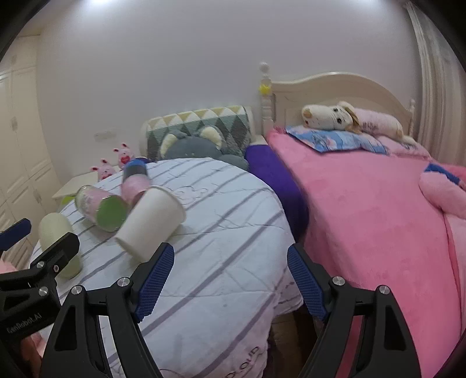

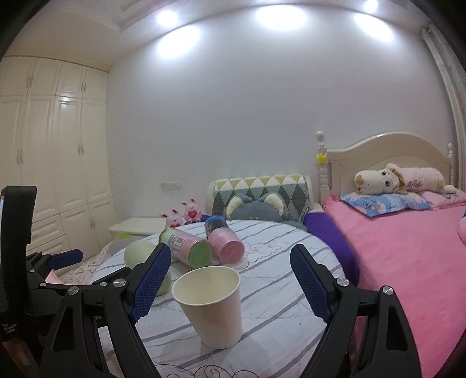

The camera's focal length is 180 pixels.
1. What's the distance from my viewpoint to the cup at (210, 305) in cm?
13.2
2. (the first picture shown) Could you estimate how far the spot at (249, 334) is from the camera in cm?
13.7
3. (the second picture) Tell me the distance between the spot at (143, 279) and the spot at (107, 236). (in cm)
225.7
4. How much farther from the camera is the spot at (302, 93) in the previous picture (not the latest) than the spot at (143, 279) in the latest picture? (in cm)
94.0
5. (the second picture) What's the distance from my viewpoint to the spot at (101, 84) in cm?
151.2
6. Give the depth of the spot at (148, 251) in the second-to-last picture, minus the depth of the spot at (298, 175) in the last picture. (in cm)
-102.0
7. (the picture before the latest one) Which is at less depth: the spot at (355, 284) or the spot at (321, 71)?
spot at (355, 284)
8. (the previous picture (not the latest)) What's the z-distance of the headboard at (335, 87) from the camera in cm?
94.9
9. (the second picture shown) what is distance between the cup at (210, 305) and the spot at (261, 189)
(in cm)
110.2
